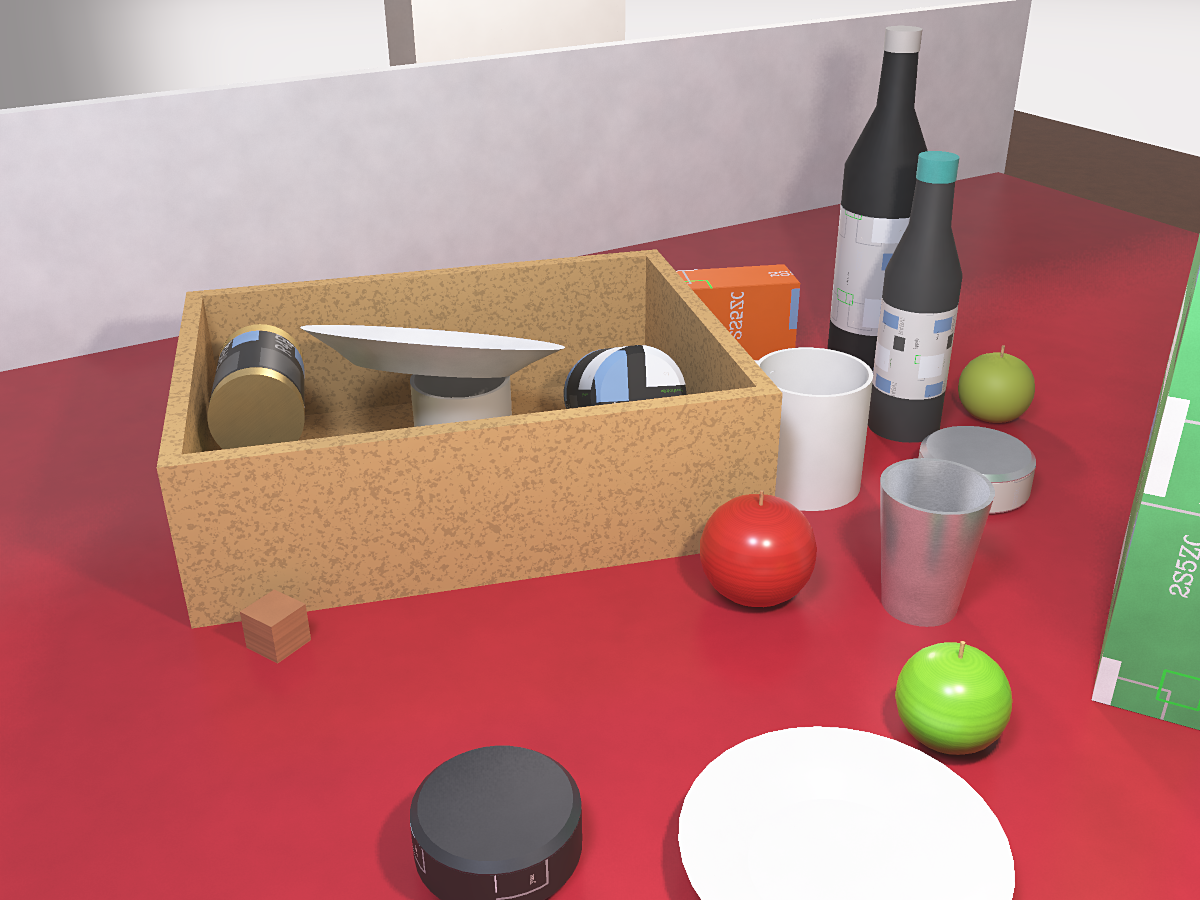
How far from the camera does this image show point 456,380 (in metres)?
0.931

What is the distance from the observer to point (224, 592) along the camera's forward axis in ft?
2.475

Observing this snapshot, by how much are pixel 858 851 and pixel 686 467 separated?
28.9cm

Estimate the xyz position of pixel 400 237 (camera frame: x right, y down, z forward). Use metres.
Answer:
(-0.214, -0.228, 1.259)

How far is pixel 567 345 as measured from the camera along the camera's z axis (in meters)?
1.049

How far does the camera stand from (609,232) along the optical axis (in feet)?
4.565

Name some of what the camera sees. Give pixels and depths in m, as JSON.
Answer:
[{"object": "mug", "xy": [820, 425], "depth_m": 0.846}]

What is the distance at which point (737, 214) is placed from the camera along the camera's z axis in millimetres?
1477

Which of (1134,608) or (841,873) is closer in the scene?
(841,873)

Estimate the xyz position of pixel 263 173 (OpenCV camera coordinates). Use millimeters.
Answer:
(-332, -273, 1157)

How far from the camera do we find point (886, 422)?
97.4 cm

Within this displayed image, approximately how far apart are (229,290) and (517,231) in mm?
439

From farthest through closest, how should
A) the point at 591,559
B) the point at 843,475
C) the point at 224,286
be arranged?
the point at 224,286 > the point at 843,475 > the point at 591,559

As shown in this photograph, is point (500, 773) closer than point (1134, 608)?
Yes

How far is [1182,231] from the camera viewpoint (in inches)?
56.92

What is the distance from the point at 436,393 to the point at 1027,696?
487 millimetres

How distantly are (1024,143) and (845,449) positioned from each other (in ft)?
16.825

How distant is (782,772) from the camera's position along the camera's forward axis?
0.627 metres
